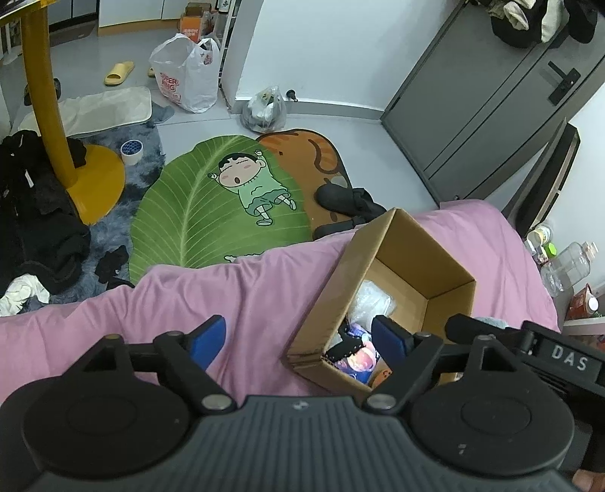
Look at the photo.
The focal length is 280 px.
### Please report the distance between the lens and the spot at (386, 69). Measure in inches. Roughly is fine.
46 in.

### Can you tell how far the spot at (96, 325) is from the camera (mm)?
223 mm.

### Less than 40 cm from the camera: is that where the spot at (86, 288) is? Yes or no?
No.

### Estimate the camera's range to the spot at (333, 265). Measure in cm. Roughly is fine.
35 cm.

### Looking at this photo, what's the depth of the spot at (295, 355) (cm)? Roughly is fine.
25 cm.

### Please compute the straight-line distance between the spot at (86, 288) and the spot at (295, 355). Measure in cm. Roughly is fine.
66 cm.

